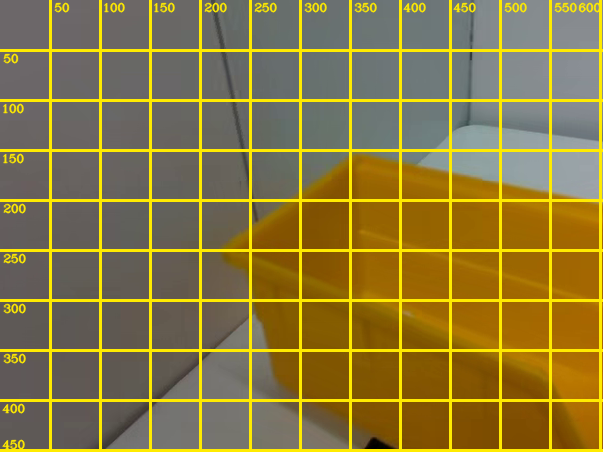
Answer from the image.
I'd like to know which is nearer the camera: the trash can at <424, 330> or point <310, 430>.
the trash can at <424, 330>
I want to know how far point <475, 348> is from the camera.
24.5 centimetres
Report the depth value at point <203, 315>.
41.3 centimetres
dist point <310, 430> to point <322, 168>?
22.0 centimetres
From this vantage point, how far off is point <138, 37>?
31.6 centimetres
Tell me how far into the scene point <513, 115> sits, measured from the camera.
70.0 centimetres
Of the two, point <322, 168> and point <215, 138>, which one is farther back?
point <322, 168>
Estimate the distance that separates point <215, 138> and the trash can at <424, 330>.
19.5 centimetres
